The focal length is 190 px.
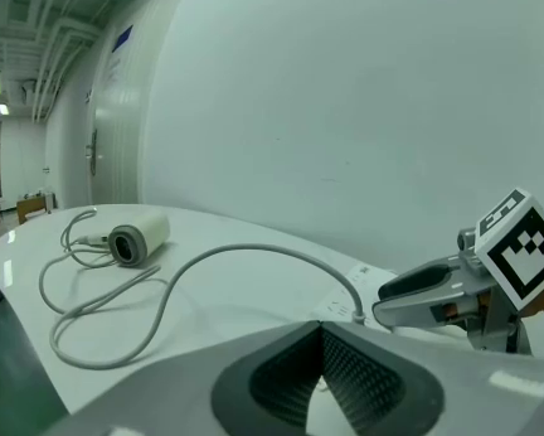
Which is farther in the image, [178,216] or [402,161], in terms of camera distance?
[178,216]

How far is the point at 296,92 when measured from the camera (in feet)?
1.481

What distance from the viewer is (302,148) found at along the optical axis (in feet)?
1.545

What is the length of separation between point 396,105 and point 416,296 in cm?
42.9

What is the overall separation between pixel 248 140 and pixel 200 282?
16.18 inches

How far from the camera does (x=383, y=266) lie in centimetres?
41.9

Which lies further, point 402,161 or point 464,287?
point 402,161

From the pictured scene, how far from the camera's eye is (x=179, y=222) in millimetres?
525

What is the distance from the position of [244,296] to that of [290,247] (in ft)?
0.648

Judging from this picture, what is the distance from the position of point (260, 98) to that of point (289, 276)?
0.478 m

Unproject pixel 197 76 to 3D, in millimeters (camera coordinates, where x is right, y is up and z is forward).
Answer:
(-285, 492, 595)

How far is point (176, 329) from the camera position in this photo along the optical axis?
19.1 cm

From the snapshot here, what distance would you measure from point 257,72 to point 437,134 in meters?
0.510

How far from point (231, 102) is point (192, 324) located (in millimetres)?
582

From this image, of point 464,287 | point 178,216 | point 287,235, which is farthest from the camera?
point 178,216

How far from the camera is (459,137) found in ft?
0.941

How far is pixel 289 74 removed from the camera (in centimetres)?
45.1

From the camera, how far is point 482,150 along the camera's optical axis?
0.855 ft

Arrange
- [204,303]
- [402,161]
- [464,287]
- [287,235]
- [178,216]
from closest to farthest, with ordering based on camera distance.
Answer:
1. [464,287]
2. [204,303]
3. [402,161]
4. [287,235]
5. [178,216]

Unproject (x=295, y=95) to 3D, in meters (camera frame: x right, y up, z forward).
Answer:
(0.048, 0.323, 0.454)

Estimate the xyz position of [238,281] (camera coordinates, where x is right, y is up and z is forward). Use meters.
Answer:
(-0.054, -0.098, 0.292)

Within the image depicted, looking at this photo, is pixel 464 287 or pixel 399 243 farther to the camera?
pixel 399 243

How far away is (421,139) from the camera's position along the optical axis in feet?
1.093
